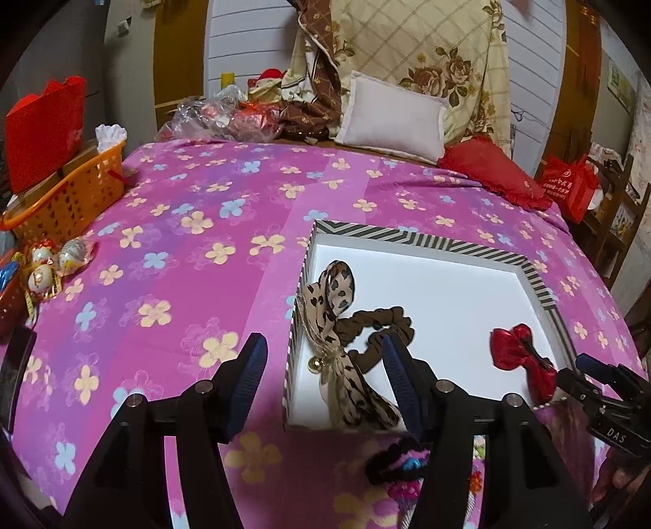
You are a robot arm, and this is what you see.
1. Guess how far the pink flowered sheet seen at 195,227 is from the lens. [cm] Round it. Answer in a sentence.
In camera coordinates, the pink flowered sheet seen at 195,227 has a depth of 32 centimetres.
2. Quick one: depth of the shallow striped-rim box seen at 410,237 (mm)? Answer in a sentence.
The distance between the lens and the shallow striped-rim box seen at 410,237 is 296 millimetres.
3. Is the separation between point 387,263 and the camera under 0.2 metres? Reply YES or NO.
NO
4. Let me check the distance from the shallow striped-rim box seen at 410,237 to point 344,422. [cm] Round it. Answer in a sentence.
The real-world distance between the shallow striped-rim box seen at 410,237 and point 344,422 is approximately 23 centimetres.
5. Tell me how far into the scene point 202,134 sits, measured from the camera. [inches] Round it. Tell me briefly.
The z-distance from the camera to point 202,134 is 26 inches.
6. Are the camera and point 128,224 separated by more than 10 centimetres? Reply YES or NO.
YES
